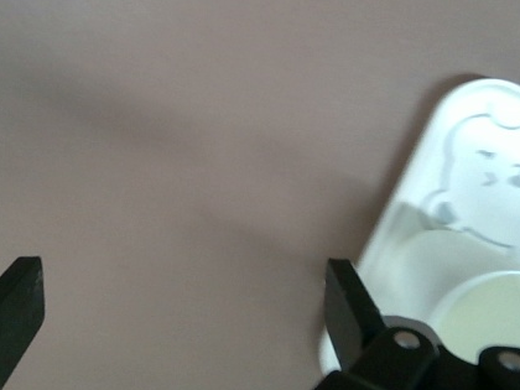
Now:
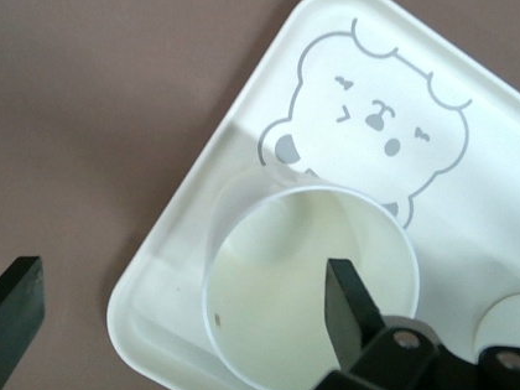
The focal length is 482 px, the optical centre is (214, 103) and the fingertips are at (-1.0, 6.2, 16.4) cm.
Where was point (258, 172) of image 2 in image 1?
[427, 238]
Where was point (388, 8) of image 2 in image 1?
[518, 92]
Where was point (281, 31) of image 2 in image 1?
[430, 122]
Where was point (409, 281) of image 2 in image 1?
out of view
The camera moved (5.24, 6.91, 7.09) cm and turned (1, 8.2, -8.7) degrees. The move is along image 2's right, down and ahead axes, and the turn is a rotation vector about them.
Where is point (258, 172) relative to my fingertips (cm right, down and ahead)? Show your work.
Same point in image 1: (427, 238)
Lens distortion: small
With the camera's turn undone = (427, 238) rotated by (-1, -8.2, 8.7) degrees = (328, 265)
Parallax in y = 265 - 172 = 93 px
Pixels from centre = 265 - 103 = 162 px
Depth = (focal length * move down - pixels from centre * move ahead) / parallax = (482 * 6.91 - 162 * 7.09) / 93 = (3330.62 - 1148.58) / 93 = 2182.04 / 93 = 23.5 cm
Right of the camera = (x - centre x) * depth / focal length = (258 - 214) * 23.5 / 482 = 2.1 cm
Down from the camera = (y - centre y) * depth / focal length = (172 - 103) * 23.5 / 482 = 3.4 cm
From the fingertips = (right, down, depth) - fingertips = (2.1, 3.4, 23.5) - (-1.0, 6.2, 16.4) = (3.1, -2.8, 7.1) cm
Would the fingertips close on that exact spot? no
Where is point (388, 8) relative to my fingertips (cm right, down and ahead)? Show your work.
Same point in image 1: (518, 92)
Lens distortion: small
With the camera's turn undone = (518, 92) rotated by (-1, -8.2, 8.7) degrees = (427, 139)
Parallax in y = 139 - 8 = 131 px
Pixels from centre = 139 - 103 = 36 px
Depth = (focal length * move down - pixels from centre * move ahead) / parallax = (482 * 6.91 - 36 * 7.09) / 131 = (3330.62 - 255.24) / 131 = 3075.38 / 131 = 23.5 cm
Right of the camera = (x - centre x) * depth / focal length = (388 - 214) * 23.5 / 482 = 8.5 cm
Down from the camera = (y - centre y) * depth / focal length = (8 - 103) * 23.5 / 482 = -4.6 cm
From the fingertips = (right, down, depth) - fingertips = (8.5, -4.6, 23.5) - (-1.0, 6.2, 16.4) = (9.5, -10.8, 7.1) cm
Would the fingertips close on that exact spot? no
